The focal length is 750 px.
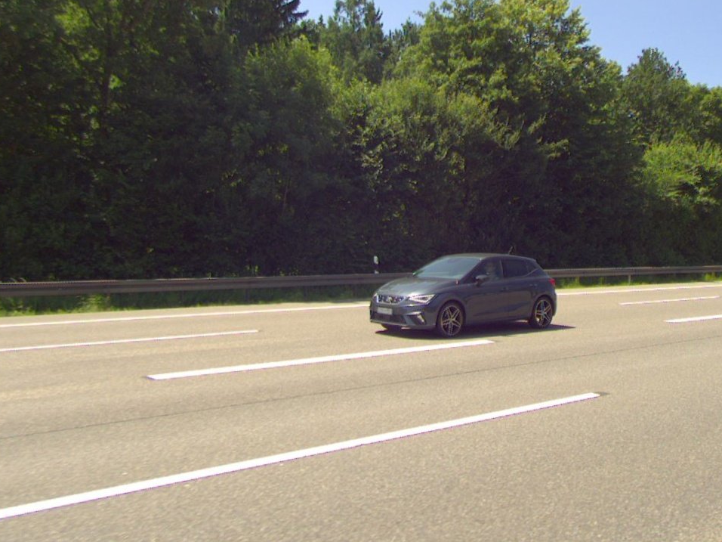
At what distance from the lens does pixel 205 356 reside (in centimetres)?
1073

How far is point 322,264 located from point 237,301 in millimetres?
7490

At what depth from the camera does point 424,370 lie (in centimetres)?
944

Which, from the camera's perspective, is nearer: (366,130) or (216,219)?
(216,219)

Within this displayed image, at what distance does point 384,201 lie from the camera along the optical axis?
35.7m

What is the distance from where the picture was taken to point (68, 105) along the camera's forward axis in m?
24.7

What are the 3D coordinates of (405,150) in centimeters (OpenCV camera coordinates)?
(189, -487, 3114)

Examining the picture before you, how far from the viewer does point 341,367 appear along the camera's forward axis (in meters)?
9.74

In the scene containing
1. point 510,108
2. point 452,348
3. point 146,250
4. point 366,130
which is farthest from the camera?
point 510,108

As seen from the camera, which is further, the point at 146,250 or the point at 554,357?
the point at 146,250

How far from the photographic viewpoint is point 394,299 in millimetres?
13940

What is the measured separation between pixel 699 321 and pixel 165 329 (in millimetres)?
11049

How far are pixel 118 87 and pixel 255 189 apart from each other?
6074 millimetres

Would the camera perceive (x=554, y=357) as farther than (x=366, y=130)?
No

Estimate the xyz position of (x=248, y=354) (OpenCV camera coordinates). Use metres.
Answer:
(-1.59, 1.15, 10.86)

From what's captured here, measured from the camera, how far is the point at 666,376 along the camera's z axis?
29.3ft

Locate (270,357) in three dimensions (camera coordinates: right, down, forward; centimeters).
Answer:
(-125, 116, 1050)

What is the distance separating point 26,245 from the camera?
22.9 meters

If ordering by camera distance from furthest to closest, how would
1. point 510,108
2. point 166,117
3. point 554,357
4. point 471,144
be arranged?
1. point 510,108
2. point 471,144
3. point 166,117
4. point 554,357

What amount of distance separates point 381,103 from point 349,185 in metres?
6.50

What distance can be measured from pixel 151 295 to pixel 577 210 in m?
23.9

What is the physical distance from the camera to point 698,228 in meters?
47.0

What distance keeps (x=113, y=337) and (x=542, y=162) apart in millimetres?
25709
